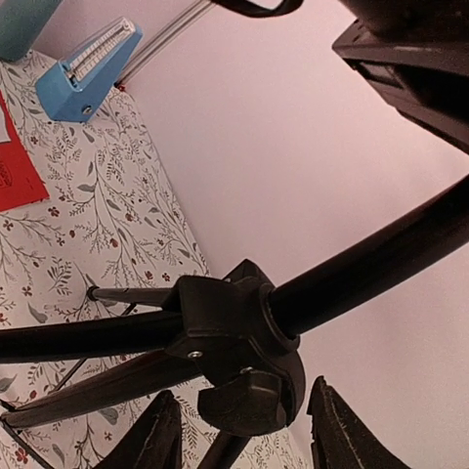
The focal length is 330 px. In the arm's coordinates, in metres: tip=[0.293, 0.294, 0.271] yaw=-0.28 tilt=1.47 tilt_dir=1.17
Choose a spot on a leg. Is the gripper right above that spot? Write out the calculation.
Leg: pixel (148, 373)
Going straight down, the gripper lands at: (0, 457)
Gap right in the picture ≈ -0.006 m (measured in the arm's xy plane; from this camera angle, the point appears right of the landing spot)
Gap up in the picture ≈ 0.025 m
Picture right, in the arm's axes = (cos(yaw), sin(yaw)) = (cos(-0.28), sin(-0.28)) = (0.961, -0.276)
Picture up, in the arm's axes = (-sin(yaw), cos(yaw)) = (0.276, 0.961)
Move = gap right × picture right + gap up × picture up = -0.006 × (0.961, -0.276) + 0.025 × (0.276, 0.961) = (0.001, 0.026) m
New position = tip + move = (0.293, 0.294) + (0.001, 0.026) = (0.294, 0.320) m
Length of the move = √(0.001² + 0.026²) = 0.026 m
Lined up (within 0.02 m)? 0.026 ≥ 0.02, so no
